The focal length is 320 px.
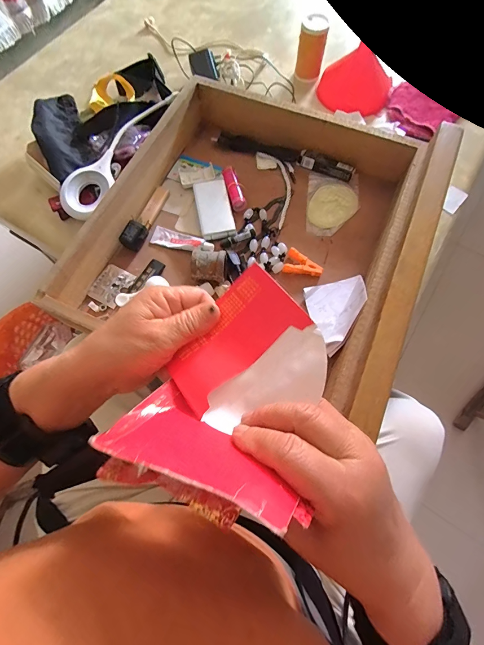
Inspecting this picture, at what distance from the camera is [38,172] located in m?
0.552

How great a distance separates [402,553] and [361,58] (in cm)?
73.3

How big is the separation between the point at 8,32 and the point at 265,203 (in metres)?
1.484

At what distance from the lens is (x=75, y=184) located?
19.61 inches

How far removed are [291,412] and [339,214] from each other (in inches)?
16.06

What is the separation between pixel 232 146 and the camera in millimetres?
554

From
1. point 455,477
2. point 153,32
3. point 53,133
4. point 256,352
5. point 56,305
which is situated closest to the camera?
point 256,352

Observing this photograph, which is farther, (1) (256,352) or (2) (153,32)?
(2) (153,32)

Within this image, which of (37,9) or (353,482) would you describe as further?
(37,9)

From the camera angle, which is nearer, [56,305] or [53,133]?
[56,305]

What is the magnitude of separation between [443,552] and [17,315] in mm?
1284

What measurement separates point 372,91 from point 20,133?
669 mm

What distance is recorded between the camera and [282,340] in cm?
22.4

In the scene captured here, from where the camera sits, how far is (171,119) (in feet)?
1.643

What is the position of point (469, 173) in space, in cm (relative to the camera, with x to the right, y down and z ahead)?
(39.6, -26.0, 56.2)

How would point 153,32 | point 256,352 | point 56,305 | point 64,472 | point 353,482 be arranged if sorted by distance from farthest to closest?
point 153,32 > point 56,305 > point 64,472 > point 256,352 > point 353,482

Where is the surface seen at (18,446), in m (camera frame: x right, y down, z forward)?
(-0.164, 0.091, 0.237)

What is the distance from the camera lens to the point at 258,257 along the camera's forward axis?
0.477 m

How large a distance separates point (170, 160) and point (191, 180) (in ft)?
0.178

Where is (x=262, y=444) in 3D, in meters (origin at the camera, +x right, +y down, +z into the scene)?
(0.011, 0.067, 0.178)

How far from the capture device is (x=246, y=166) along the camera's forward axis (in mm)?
543

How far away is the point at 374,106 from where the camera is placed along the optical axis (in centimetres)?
61.6

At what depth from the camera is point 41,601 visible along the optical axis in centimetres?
17.7
